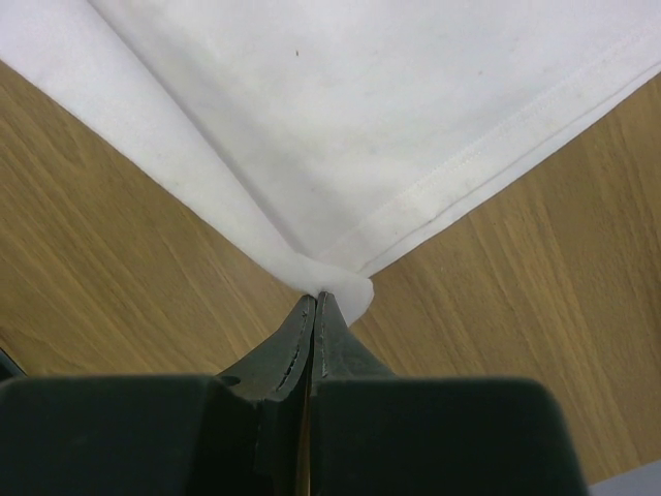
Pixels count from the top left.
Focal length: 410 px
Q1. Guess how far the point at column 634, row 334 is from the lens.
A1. 248 mm

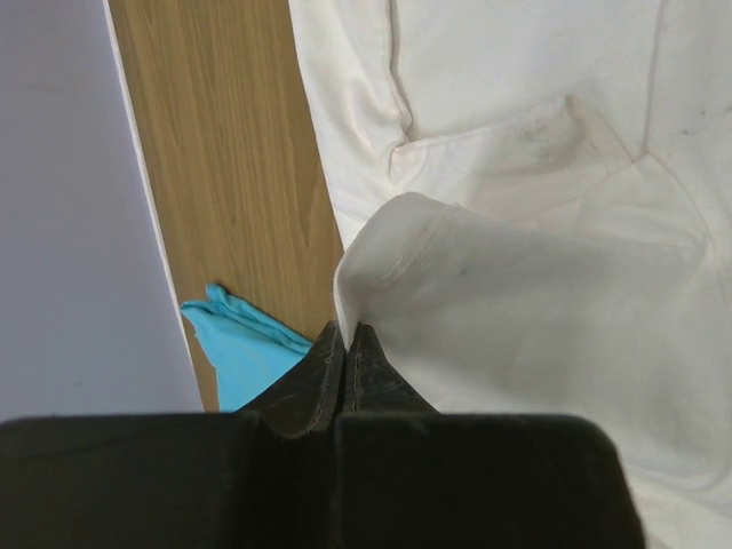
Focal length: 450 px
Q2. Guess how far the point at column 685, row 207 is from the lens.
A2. 179 mm

